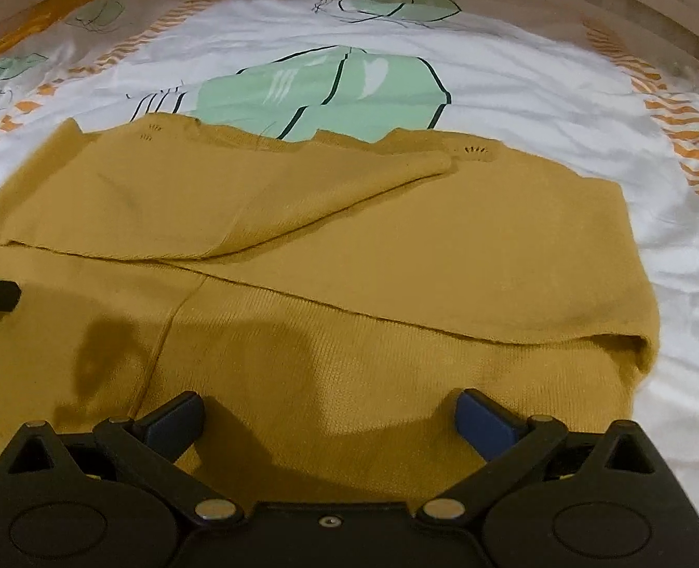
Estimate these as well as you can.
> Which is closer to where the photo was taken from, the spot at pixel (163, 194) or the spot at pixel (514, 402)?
The spot at pixel (514, 402) is nearer.
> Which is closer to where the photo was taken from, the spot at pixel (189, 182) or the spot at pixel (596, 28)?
The spot at pixel (189, 182) is nearer.
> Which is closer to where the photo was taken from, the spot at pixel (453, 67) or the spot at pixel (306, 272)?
The spot at pixel (306, 272) is nearer.
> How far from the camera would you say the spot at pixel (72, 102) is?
Looks like 34.6 cm.
